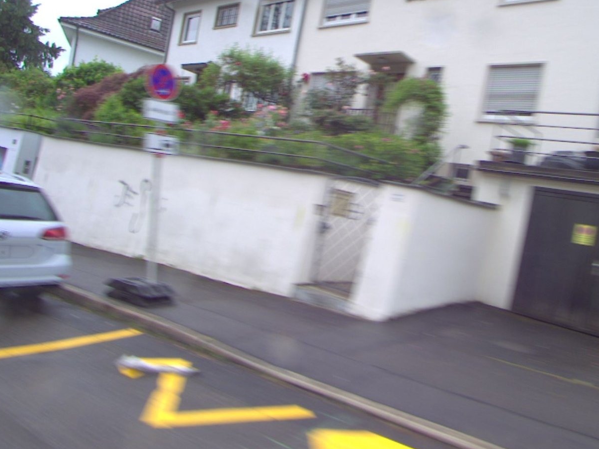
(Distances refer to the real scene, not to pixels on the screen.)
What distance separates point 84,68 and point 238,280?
19.2 metres

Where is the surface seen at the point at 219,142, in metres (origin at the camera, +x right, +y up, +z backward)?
(-1.59, 1.61, -10.25)

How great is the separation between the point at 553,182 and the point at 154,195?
735 centimetres

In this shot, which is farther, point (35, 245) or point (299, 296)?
point (299, 296)

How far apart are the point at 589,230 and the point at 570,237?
0.29 m

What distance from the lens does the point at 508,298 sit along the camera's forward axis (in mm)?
8084

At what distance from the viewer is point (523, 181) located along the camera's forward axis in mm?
8044

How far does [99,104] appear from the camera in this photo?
15.1 m

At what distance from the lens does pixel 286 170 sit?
317 inches

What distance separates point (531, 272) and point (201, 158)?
6163 mm

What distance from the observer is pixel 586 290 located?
7207mm

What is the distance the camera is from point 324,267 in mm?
8054

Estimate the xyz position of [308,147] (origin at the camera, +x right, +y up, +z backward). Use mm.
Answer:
(174, 1271, -8407)

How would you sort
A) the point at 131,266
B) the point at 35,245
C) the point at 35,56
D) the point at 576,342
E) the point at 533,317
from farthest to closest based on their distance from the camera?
the point at 35,56, the point at 131,266, the point at 533,317, the point at 576,342, the point at 35,245

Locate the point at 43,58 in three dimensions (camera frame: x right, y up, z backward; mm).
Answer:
(-18475, 11659, -38176)

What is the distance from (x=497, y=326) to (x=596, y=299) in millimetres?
1657

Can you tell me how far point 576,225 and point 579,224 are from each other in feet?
0.20

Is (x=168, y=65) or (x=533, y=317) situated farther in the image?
(x=533, y=317)

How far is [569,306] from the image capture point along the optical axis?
7.35m

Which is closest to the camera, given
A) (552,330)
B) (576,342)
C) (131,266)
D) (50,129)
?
(576,342)

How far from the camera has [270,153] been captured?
8621 mm

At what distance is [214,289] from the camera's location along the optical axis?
307 inches

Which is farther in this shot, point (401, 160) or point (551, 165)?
point (401, 160)
